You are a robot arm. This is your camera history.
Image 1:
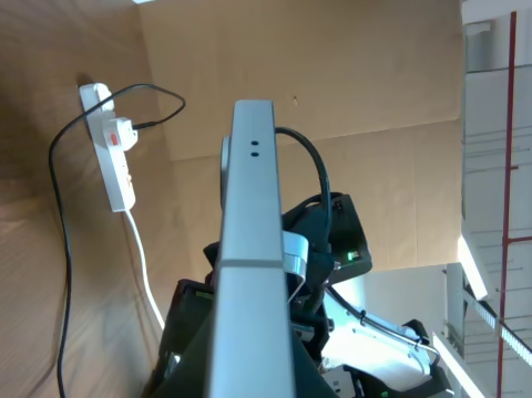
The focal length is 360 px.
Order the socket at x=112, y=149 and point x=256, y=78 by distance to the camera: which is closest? The socket at x=112, y=149
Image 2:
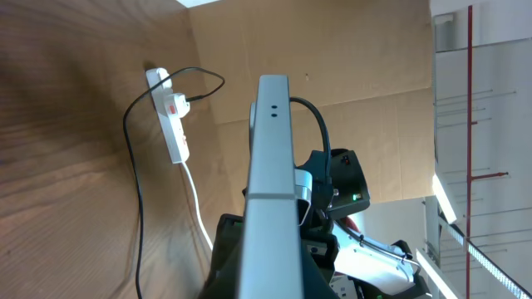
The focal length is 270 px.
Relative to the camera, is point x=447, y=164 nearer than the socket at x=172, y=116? No
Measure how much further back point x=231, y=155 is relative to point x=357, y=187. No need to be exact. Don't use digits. Seventy-nine centimetres
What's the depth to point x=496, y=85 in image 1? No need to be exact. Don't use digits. Two hundred ninety-three centimetres
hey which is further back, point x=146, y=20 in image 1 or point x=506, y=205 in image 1 Point x=506, y=205 in image 1
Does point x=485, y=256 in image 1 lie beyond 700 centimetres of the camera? No
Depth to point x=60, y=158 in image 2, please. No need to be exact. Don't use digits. Thirty-one centimetres
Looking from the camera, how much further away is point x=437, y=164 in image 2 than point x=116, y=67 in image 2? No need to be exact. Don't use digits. Two hundred sixty-nine centimetres
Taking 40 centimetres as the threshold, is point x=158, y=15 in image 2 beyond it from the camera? Yes
